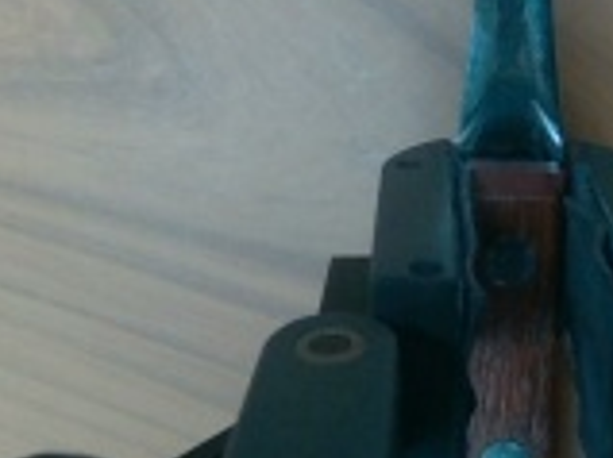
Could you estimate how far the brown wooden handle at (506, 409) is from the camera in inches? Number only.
3.8
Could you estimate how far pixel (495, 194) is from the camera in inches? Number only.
3.6
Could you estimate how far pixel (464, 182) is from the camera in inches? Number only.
3.5
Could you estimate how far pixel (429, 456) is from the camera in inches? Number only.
3.1
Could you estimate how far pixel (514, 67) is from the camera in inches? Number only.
3.5
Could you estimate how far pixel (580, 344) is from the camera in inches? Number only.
3.4
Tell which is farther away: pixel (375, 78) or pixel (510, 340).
pixel (375, 78)
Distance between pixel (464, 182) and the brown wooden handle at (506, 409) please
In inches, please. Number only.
1.1
